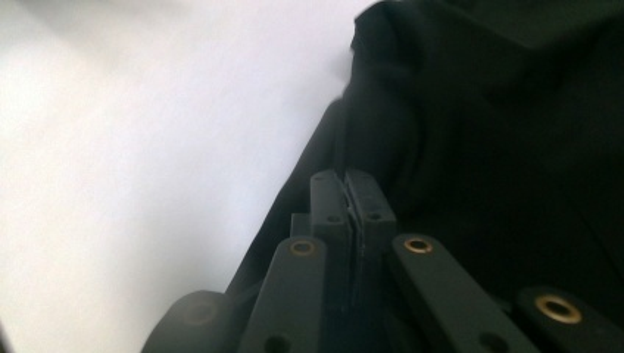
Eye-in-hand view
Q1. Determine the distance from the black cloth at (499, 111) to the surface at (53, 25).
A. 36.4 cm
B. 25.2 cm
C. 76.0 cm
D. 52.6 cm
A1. B

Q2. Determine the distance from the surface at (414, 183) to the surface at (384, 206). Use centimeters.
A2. 3.2 cm.

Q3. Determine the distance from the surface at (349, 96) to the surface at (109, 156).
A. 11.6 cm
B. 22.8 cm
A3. A

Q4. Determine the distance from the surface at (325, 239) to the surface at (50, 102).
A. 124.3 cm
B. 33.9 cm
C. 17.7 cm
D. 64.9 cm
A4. C

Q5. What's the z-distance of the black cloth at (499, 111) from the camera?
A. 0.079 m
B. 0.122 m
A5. B

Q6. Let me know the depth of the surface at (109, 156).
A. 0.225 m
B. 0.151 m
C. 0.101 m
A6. B

